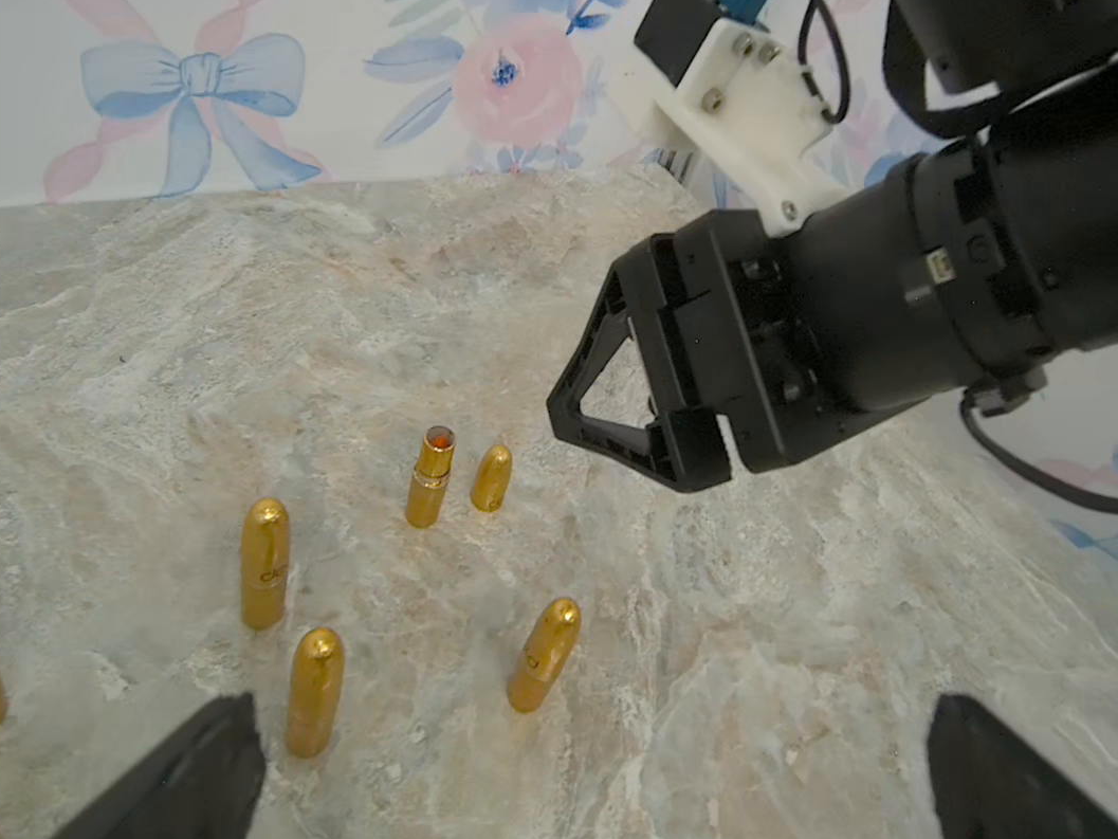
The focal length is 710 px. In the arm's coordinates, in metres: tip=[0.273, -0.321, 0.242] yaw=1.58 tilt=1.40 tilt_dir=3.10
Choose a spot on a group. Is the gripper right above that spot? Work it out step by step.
Group: pixel (316, 691)
Going straight down, the gripper lands: below the image
Offset right in the image: about -0.054 m
Offset up in the image: about 0.089 m
Image right, in the arm's axes = (cos(yaw), sin(yaw)) = (cos(1.58), sin(1.58)) = (-0.009, 1.000)
Image up, in the arm's axes = (-sin(yaw), cos(yaw)) = (-1.000, -0.009)
Move = offset right * image right + offset up * image up = -0.054 * (-0.009, 1.000) + 0.089 * (-1.000, -0.009) = (-0.089, -0.055) m
Goal = tip + move = (0.273, -0.321) + (-0.089, -0.055) = (0.184, -0.376) m
Length of the move = sqrt((-0.089)^2 + (-0.055)^2) = 0.105 m
Lined up (within 0.02 m)? 0.105 >= 0.02, so no
